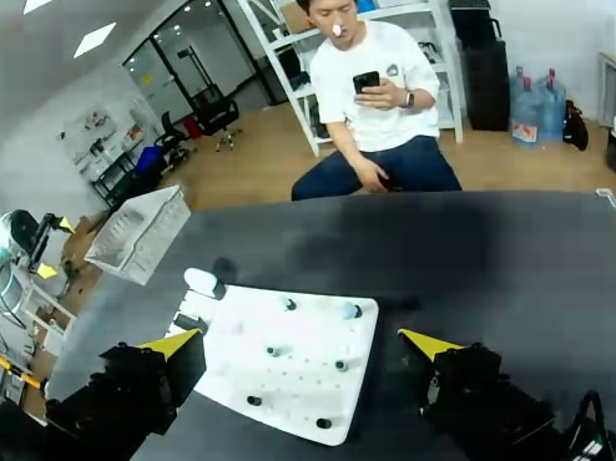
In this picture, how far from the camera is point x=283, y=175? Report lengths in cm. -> About 215.0 cm.
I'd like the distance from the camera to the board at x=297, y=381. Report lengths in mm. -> Estimated at 237 mm.
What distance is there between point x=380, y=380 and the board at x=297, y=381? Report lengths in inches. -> roughly 3.3 in
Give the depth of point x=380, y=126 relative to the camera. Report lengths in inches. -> About 35.2 in.
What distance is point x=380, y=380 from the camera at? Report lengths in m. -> 0.214 m.
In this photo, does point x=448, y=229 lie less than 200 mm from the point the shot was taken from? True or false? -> false
